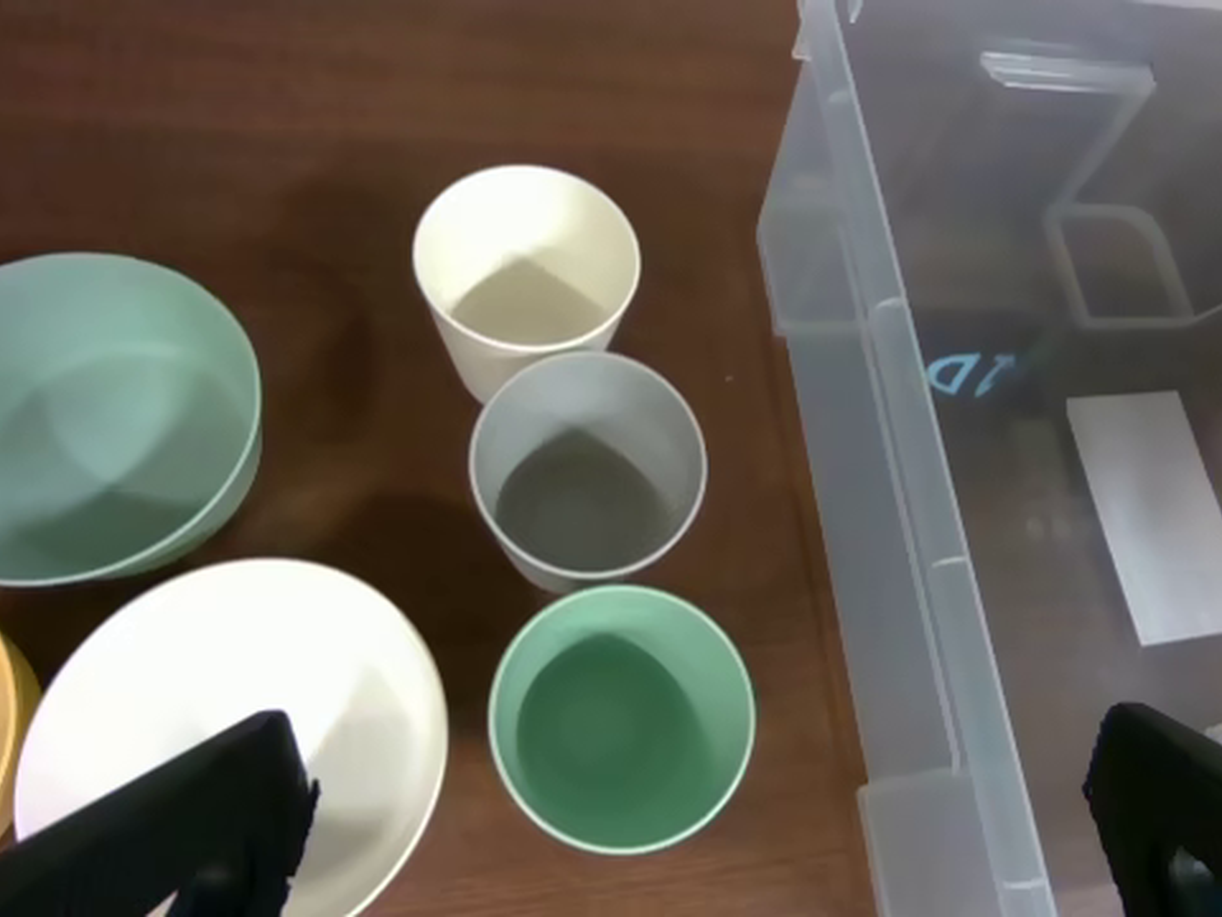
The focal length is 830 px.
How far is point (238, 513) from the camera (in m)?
0.32
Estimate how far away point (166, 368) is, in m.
0.33
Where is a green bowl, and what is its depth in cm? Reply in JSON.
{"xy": [75, 368], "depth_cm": 31.8}
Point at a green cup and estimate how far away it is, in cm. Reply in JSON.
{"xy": [622, 704], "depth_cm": 31.9}
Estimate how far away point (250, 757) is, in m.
0.08
